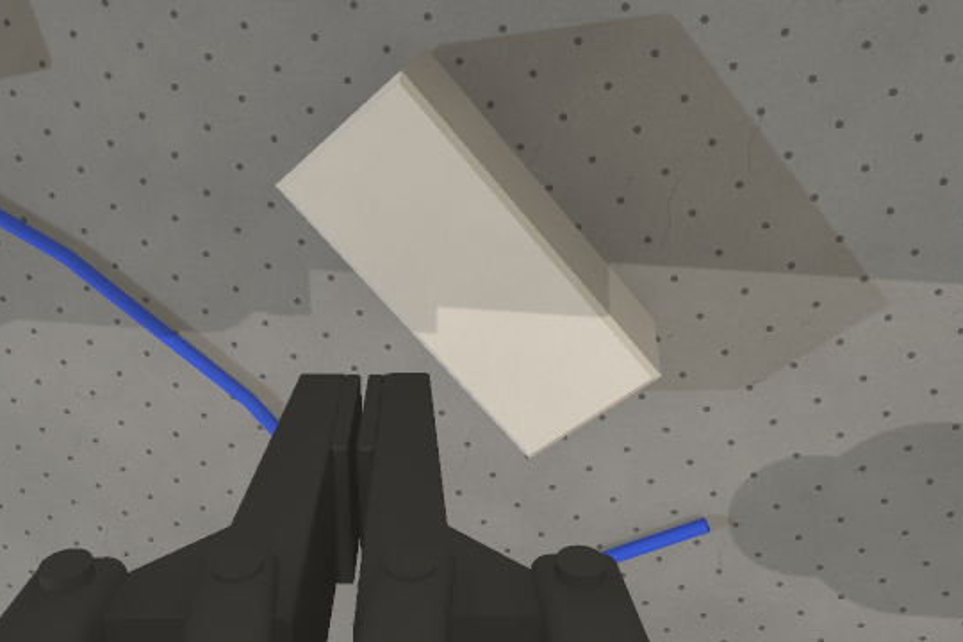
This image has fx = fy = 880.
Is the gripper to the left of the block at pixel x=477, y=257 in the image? yes
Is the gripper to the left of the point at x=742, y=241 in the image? yes
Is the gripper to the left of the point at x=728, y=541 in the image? yes
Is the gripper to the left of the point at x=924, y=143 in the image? yes
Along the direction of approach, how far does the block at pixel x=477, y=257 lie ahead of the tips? ~3.0 cm
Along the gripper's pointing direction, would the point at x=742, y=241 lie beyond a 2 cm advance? yes
